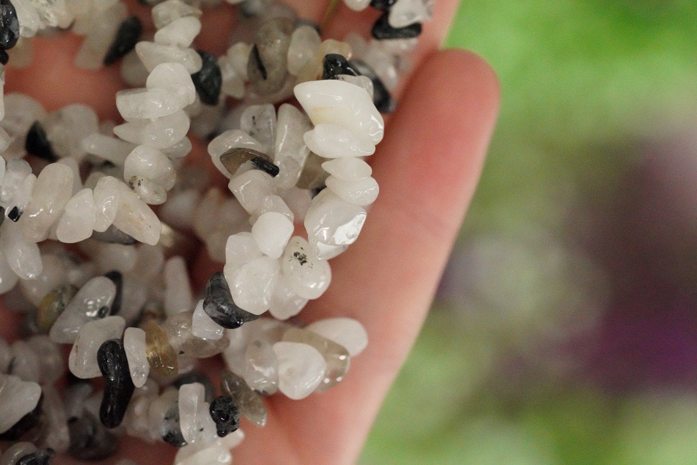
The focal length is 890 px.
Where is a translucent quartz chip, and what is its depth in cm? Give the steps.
Pixel: (341, 106)
Edges: (295, 85), (384, 127)
Span in pixels = √((384 − 295)² + (127 − 85)²) = 98 px
Physical span ≈ 1.3 cm
Depth = focal length × physical span / span in pixels = 890 × 1.3 / 98 = 11.8 cm
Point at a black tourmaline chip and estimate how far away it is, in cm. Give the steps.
Pixel: (114, 382)
Edges: (113, 338), (114, 427)
Span in pixels = √((114 − 113)² + (427 − 338)²) = 89 px
Physical span ≈ 1.1 cm
Depth = focal length × physical span / span in pixels = 890 × 1.1 / 89 = 11.0 cm
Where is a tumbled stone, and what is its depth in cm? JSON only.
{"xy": [244, 397], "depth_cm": 12.1}
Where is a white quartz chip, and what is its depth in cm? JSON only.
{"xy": [136, 355], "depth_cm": 11.6}
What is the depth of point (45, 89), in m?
0.142
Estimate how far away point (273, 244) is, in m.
0.112
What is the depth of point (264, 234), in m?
0.111
